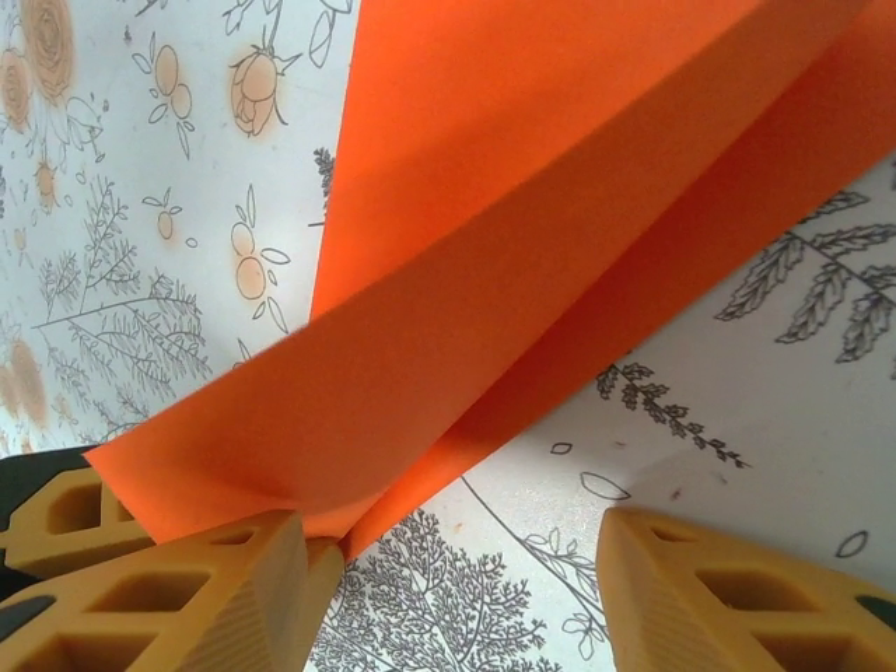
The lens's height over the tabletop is 8.2 cm.
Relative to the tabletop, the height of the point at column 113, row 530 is 4.3 cm.
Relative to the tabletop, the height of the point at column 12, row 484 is 5.4 cm.
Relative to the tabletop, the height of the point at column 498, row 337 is 1.9 cm.
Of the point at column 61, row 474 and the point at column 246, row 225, the point at column 61, row 474 is higher.
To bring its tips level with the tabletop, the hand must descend 1.6 cm.
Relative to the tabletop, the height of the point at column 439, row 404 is 2.1 cm.
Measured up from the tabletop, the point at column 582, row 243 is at 1.6 cm.
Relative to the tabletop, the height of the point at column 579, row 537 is 0.0 cm.
